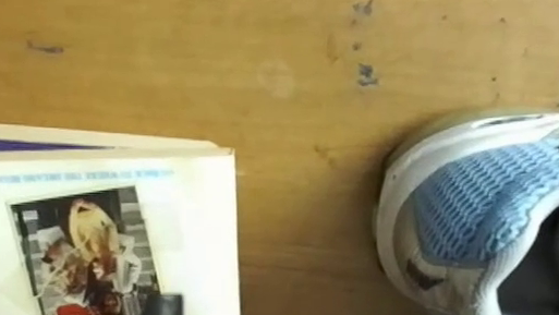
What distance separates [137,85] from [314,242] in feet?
0.325

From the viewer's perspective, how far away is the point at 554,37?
1.076 ft

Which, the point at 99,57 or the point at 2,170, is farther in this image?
the point at 99,57

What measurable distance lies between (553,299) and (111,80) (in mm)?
193

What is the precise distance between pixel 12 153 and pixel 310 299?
14.0 centimetres

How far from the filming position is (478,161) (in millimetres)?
283

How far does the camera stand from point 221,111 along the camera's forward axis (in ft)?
1.086

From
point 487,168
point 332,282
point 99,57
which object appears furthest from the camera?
point 332,282

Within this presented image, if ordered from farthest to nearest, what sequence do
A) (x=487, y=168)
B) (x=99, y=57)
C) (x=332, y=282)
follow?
1. (x=332, y=282)
2. (x=99, y=57)
3. (x=487, y=168)

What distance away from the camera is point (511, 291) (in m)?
0.296

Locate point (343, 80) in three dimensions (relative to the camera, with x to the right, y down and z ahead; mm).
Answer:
(26, -31, 330)

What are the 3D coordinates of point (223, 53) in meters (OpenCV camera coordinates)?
(-0.023, -0.041, 0.326)

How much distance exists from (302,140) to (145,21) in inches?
3.11

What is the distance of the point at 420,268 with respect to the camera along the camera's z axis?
26.6cm

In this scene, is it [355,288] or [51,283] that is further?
[355,288]

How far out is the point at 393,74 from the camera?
0.329 meters

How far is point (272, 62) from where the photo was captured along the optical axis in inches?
12.89

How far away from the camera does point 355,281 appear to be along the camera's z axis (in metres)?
0.347

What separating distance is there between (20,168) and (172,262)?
6.5cm

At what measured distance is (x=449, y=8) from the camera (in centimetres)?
32.5

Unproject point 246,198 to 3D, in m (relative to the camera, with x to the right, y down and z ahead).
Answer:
(-0.014, 0.018, 0.338)
